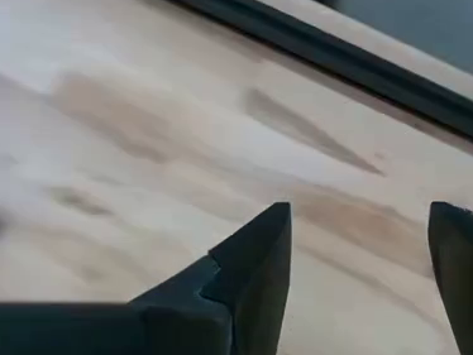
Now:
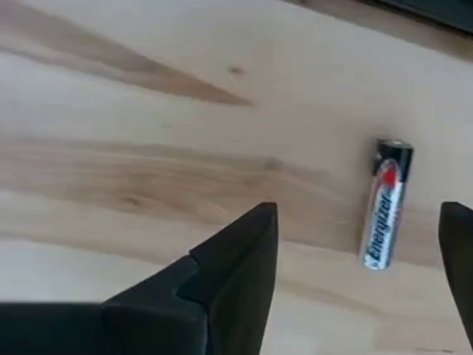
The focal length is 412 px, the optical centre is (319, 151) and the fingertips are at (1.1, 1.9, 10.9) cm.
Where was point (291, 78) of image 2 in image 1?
[407, 165]
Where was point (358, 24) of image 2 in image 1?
[445, 143]
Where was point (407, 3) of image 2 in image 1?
[471, 132]
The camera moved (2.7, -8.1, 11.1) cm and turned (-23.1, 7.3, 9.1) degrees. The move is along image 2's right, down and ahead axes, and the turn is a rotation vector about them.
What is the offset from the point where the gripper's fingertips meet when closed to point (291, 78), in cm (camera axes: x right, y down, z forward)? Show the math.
In image 1: (407, 165)
Lens distortion: small
With the camera's turn undone = (407, 165) rotated by (23.1, -7.3, -9.1) degrees = (345, -18)
Parallax in y = -18 − 78 = -96 px
Pixels from centre = -18 − 151 = -169 px
Depth = (focal length × move down − pixels from centre × move ahead) / parallax = (412 × (-8.1) − (-169) × 11.1) / (-96) = (-3337.2 − (-1875.9)) / (-96) = -1461.3 / (-96) = 15.2 cm
Right of the camera = (x − centre x) × depth / focal length = (291 − 319) × 15.2 / 412 = -1.0 cm
Down from the camera = (y − centre y) × depth / focal length = (78 − 151) × 15.2 / 412 = -2.7 cm
Offset = (right, down, depth) − fingertips = (-1.0, -2.7, 15.2) − (1.1, 1.9, 10.9) = (-2.1, -4.6, 4.3) cm
Would closing now pinch that exact spot? no
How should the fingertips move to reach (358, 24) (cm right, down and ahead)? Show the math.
In image 1: (445, 143)
Lens distortion: small
With the camera's turn undone = (445, 143) rotated by (23.1, -7.3, -9.1) degrees = (382, -49)
Parallax in y = -49 − 24 = -73 px
Pixels from centre = -49 − 151 = -200 px
Depth = (focal length × move down − pixels from centre × move ahead) / parallax = (412 × (-8.1) − (-200) × 11.1) / (-73) = (-3337.2 − (-2220)) / (-73) = -1117.2 / (-73) = 15.3 cm
Right of the camera = (x − centre x) × depth / focal length = (358 − 319) × 15.3 / 412 = 1.4 cm
Down from the camera = (y − centre y) × depth / focal length = (24 − 151) × 15.3 / 412 = -4.7 cm
Offset = (right, down, depth) − fingertips = (1.4, -4.7, 15.3) − (1.1, 1.9, 10.9) = (0.3, -6.6, 4.4) cm
Would closing now pinch that exact spot? no
